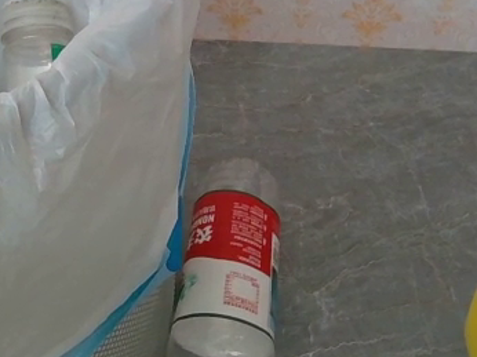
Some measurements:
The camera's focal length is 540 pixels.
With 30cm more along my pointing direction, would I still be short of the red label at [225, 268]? No
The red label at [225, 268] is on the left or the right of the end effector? right
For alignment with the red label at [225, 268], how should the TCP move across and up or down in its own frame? Right 1.6cm and down 16.0cm
